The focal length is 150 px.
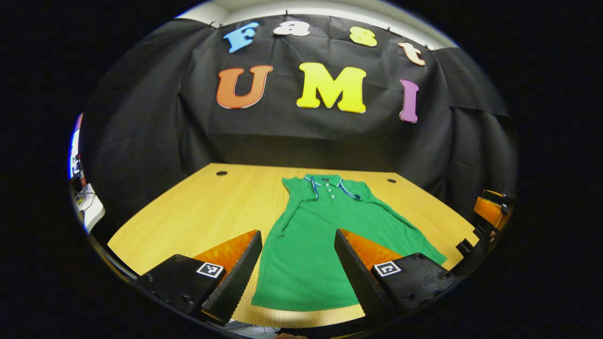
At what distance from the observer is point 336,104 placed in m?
0.63

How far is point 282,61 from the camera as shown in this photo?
573 millimetres

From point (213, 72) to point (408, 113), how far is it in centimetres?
111.1

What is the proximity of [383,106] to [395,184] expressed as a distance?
446mm

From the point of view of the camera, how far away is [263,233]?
0.986 feet

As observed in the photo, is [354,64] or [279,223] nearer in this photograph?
[279,223]

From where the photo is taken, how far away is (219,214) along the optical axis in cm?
34.0

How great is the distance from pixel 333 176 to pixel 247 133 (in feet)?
1.53

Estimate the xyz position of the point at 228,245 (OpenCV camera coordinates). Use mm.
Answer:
(-60, 68, 104)

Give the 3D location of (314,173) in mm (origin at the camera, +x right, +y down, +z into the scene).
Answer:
(68, -1, 685)

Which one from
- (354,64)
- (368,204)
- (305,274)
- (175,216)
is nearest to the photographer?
(305,274)

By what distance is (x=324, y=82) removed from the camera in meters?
0.60

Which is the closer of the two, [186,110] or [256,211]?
[256,211]

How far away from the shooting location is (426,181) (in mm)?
655

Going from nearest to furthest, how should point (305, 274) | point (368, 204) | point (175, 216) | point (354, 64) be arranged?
point (305, 274), point (175, 216), point (368, 204), point (354, 64)

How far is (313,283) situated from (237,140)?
71.9 centimetres

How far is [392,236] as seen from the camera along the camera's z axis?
11.06 inches

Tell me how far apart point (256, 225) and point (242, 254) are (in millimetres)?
245

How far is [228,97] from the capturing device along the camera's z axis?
2.037 ft

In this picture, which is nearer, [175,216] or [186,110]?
[175,216]

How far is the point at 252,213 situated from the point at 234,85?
71.5cm

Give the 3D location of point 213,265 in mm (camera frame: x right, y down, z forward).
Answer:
(-54, 65, 65)

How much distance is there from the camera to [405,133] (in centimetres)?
64.8
